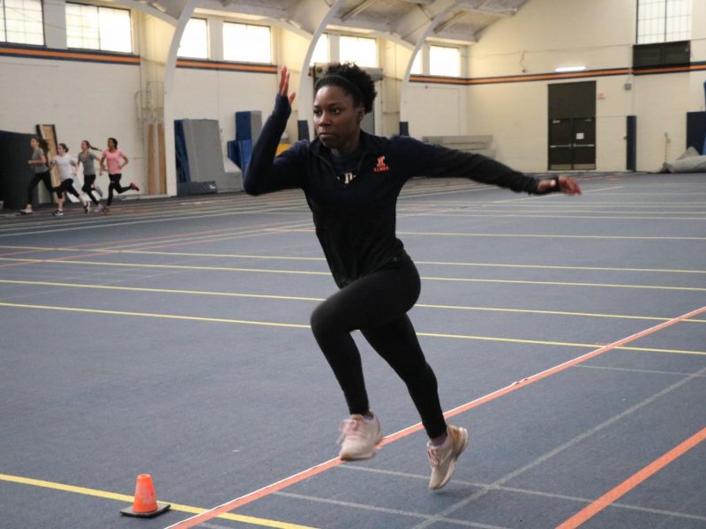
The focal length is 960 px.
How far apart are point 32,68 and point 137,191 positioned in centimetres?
540

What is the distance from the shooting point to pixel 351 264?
4.03 m

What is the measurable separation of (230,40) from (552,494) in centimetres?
3011

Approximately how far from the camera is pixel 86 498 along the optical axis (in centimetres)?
417

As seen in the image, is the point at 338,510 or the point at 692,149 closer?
the point at 338,510

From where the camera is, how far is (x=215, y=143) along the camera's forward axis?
104 feet

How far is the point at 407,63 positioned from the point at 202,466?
115 ft

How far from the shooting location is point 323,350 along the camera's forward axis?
3.92 metres

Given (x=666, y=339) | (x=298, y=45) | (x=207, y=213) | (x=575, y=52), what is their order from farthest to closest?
(x=575, y=52), (x=298, y=45), (x=207, y=213), (x=666, y=339)

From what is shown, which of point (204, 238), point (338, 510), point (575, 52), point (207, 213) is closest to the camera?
point (338, 510)

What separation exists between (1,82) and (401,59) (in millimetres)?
17836

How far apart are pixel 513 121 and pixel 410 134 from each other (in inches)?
246

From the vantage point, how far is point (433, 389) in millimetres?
4213

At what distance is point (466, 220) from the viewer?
61.0ft

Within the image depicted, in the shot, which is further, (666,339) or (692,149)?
(692,149)

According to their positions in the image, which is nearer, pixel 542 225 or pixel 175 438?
pixel 175 438

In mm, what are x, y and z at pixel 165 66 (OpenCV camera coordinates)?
(-5687, -6008, 29052)

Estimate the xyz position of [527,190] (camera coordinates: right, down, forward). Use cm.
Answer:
(72, -30, 396)

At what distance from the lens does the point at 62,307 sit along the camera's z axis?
9518 mm

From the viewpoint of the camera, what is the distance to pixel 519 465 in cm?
447

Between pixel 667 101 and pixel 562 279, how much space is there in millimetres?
30747

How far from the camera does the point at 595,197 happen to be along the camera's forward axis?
24498 mm

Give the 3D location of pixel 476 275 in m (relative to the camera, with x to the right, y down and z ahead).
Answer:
(1.42, 0.13, 11.10)
